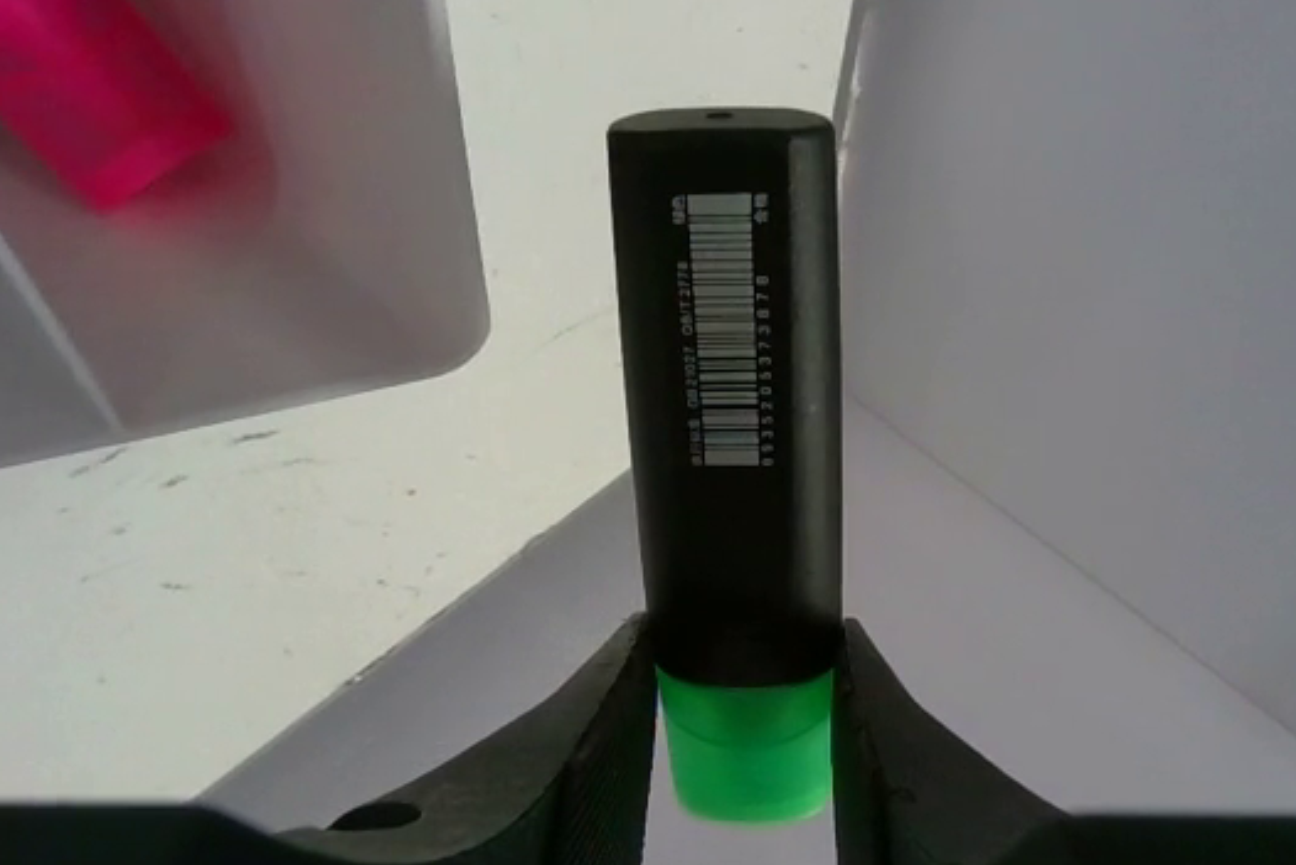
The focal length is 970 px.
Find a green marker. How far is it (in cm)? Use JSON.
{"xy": [723, 195], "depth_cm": 9.9}
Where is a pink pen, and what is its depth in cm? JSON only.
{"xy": [104, 104], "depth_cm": 14.4}
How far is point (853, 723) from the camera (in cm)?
10.0
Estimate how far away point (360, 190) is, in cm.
14.2
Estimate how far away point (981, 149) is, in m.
0.453
